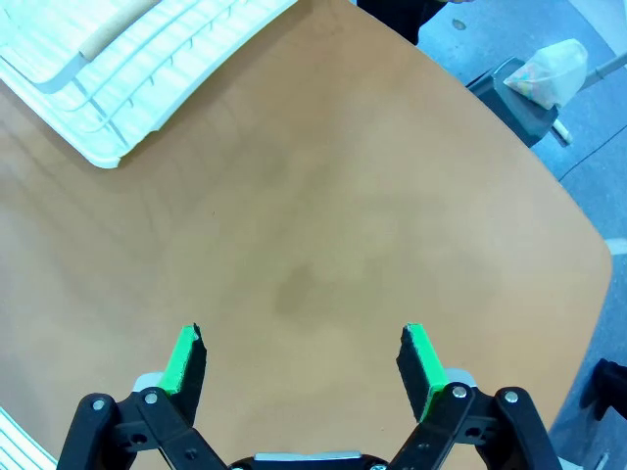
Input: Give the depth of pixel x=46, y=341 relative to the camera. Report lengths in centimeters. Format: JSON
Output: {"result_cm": 25.9}
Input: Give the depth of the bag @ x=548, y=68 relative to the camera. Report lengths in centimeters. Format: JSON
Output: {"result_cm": 82.6}
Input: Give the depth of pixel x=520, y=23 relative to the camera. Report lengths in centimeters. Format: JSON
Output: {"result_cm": 143.0}
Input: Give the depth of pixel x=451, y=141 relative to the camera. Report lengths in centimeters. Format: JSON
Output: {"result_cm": 35.4}
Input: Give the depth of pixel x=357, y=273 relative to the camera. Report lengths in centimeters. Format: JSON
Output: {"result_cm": 31.8}
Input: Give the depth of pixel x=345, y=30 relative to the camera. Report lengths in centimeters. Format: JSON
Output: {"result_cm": 34.9}
